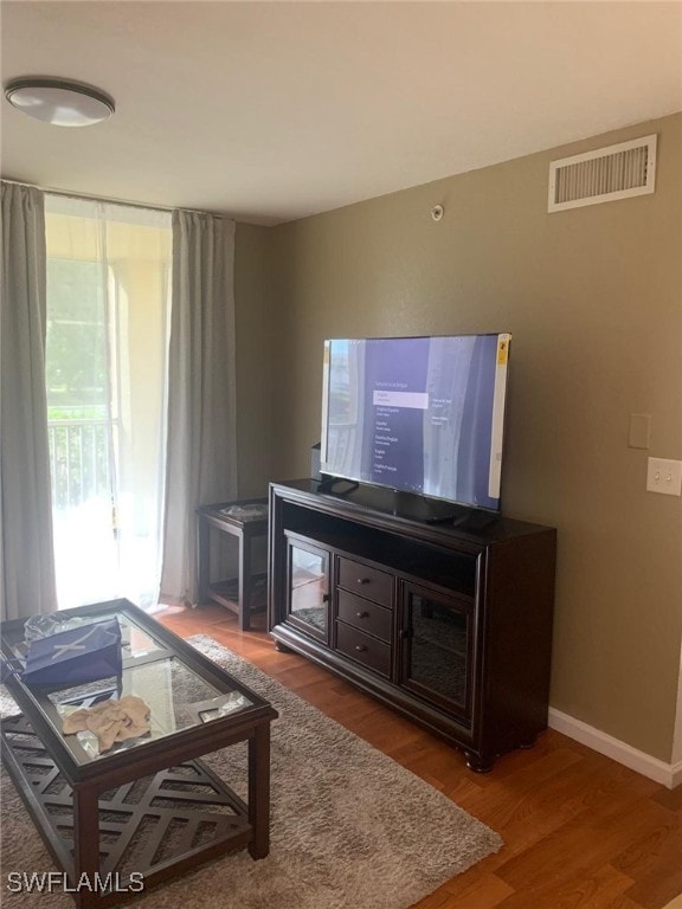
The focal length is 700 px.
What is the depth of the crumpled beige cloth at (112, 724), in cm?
192.1
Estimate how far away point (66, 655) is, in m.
2.23
